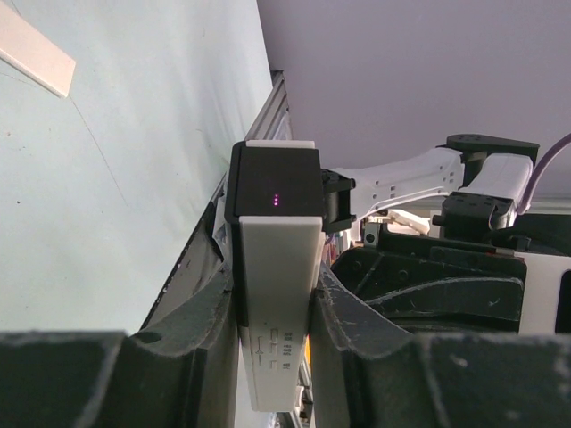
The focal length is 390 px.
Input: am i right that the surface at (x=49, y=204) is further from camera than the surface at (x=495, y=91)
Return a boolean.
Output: False
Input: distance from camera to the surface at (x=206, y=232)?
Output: Roughly 44.9 centimeters from the viewpoint.
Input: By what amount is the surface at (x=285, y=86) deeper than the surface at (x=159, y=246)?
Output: It's 37.8 centimeters deeper.
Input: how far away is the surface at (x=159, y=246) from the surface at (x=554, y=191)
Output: Looks like 78.7 centimeters.
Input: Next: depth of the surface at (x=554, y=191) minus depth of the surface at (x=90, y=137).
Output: Just about 50.1 centimeters.
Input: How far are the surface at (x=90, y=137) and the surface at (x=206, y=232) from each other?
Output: It's about 19.7 centimeters.
